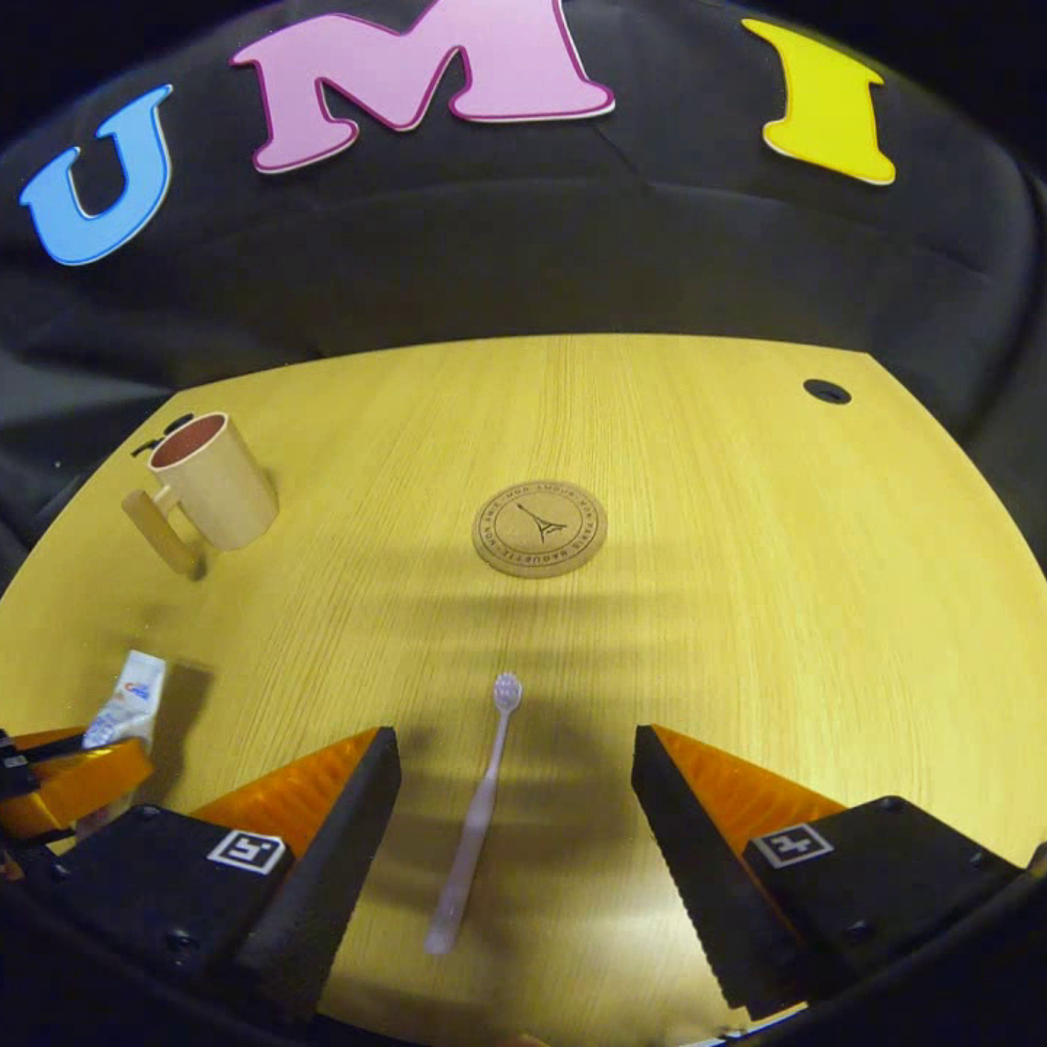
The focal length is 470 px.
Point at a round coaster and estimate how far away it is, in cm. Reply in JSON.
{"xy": [541, 525], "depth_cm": 32.4}
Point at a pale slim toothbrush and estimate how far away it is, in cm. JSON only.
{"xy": [470, 848], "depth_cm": 17.7}
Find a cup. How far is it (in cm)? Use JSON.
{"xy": [211, 482], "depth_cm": 30.5}
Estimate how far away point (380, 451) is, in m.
0.421
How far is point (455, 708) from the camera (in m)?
0.239
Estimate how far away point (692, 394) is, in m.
0.416
